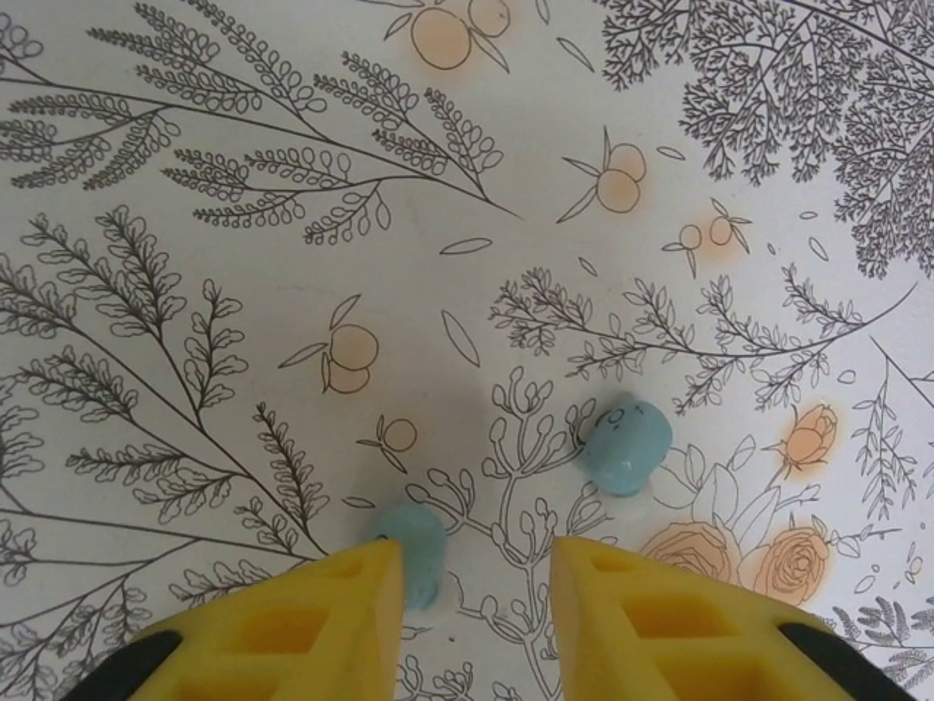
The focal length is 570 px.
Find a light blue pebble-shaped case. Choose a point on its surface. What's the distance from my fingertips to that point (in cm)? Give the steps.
Where the fingertips would meet: pixel (478, 567), depth ≈ 9.3 cm
Light blue pebble-shaped case: pixel (631, 438), depth ≈ 12.1 cm
Ahead = object depth − fingertip depth = 12.1 − 9.3 = 2.8 cm
Right of the fingertips ≈ 3.3 cm
Down from the fingertips ≈ -1.7 cm
Straight-line distance = √(ahead² + right² + down²) = √(2.8² + 3.3² + (-1.7)²) = 4.6 cm
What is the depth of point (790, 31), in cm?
13.3
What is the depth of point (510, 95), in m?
0.112
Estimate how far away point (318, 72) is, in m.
0.100
